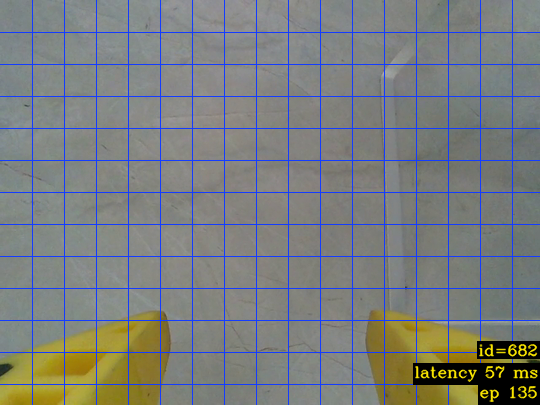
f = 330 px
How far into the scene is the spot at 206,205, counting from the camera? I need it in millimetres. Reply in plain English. The spot at 206,205 has a depth from the camera of 214 millimetres.
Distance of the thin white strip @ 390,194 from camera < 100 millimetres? no
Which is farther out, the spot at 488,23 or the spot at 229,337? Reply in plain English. Between the spot at 488,23 and the spot at 229,337, the object deeper in the scene is the spot at 488,23.
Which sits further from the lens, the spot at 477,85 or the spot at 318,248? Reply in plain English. Of the spot at 318,248 and the spot at 477,85, the more distant from the viewpoint is the spot at 477,85.
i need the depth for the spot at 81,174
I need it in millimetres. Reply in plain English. The range from the camera to the spot at 81,174 is 202 millimetres.
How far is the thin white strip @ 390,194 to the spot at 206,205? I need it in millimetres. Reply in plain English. The direct distance between the thin white strip @ 390,194 and the spot at 206,205 works out to 137 millimetres.
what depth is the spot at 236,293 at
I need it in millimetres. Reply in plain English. Along the camera's viewing axis, the spot at 236,293 is 200 millimetres out.
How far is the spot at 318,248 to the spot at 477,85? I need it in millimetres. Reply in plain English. The spot at 318,248 and the spot at 477,85 are 239 millimetres apart.
